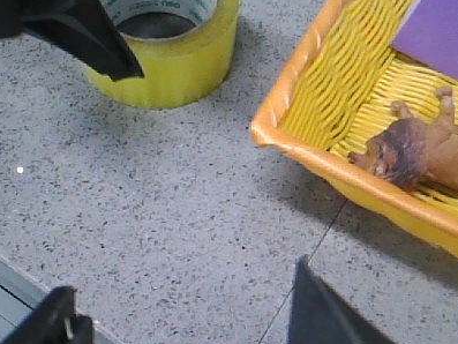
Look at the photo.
What's the camera's distance to the toy lion located at (x=457, y=152)? Answer in a sentence.
I'd estimate 314mm.
What's the camera's distance to the tape located at (x=187, y=61)? Answer in a sentence.
I'd estimate 349mm.
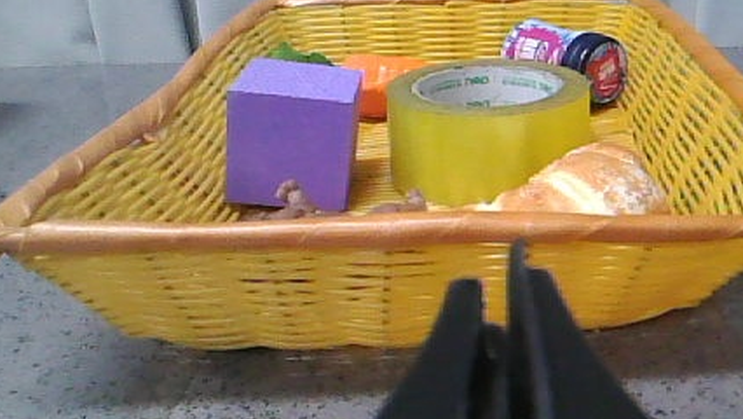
What's the camera's distance to the translucent yellow tape? Answer in a sentence.
I'd estimate 413mm.
What's the camera's distance to the purple block? Answer in a sentence.
I'd estimate 418mm.
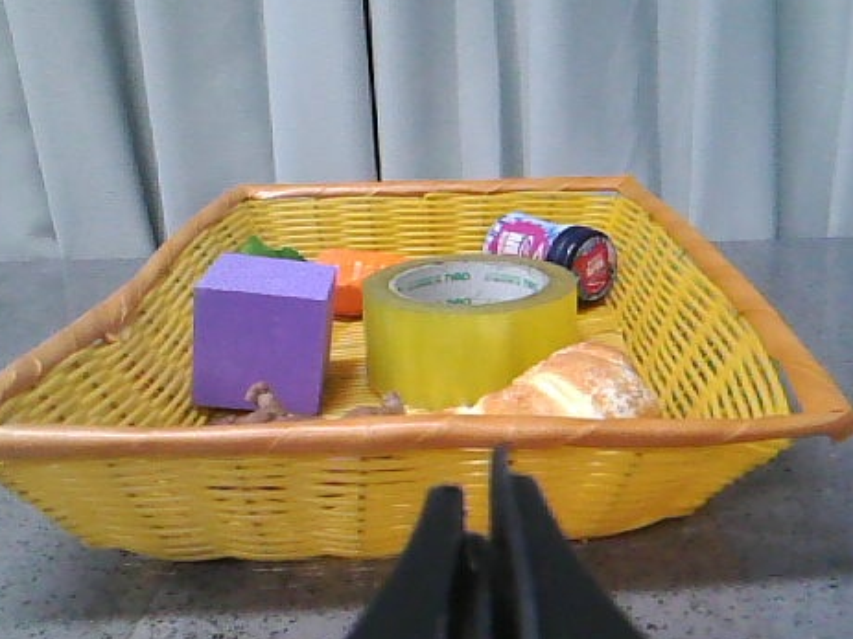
What's the camera's distance to the yellow basket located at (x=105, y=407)? Answer in a sentence.
I'd estimate 370mm.
What's the camera's distance to the tape? Answer in a sentence.
I'd estimate 412mm.
